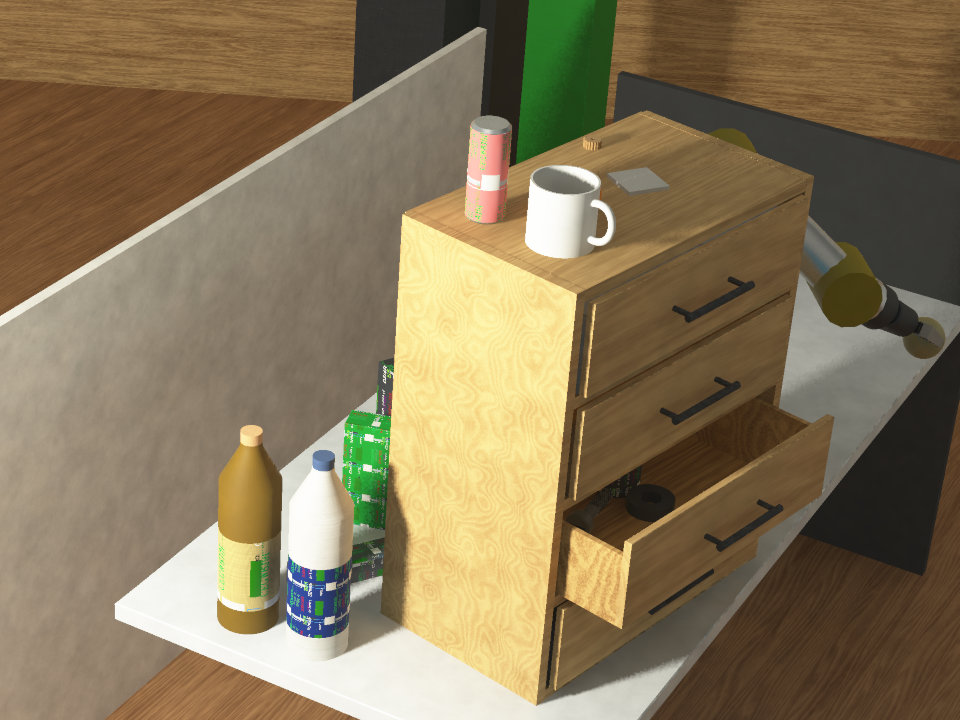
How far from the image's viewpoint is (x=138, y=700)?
400.6cm

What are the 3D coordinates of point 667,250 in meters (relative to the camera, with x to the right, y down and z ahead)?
(0.241, -0.141, 2.914)

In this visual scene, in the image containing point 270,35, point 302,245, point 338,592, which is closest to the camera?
point 338,592

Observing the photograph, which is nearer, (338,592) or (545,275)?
(545,275)

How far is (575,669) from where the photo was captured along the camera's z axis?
3126 mm

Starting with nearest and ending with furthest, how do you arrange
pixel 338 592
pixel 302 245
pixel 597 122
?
1. pixel 338 592
2. pixel 302 245
3. pixel 597 122

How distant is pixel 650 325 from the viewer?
9.610 ft

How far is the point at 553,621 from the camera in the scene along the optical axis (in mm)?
3064

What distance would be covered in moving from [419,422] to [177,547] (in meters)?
1.071

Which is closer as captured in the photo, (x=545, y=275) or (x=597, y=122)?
(x=545, y=275)

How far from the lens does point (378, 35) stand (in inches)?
210.66

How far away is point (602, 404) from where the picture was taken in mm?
2912

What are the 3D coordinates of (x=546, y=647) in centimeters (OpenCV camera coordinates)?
(9.0, 38.9, 306.4)

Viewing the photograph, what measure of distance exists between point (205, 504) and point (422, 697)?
1052 millimetres

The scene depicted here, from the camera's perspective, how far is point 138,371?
12.192ft

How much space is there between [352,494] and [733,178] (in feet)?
2.539

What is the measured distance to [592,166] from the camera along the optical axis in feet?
10.233

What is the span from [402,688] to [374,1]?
2555mm

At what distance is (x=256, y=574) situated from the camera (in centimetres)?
315.2

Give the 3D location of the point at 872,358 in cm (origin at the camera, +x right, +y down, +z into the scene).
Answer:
(69.7, -0.3, 402.3)

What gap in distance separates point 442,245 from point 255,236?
1.066 m

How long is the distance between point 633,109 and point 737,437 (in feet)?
3.946

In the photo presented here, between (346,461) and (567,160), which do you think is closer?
(567,160)
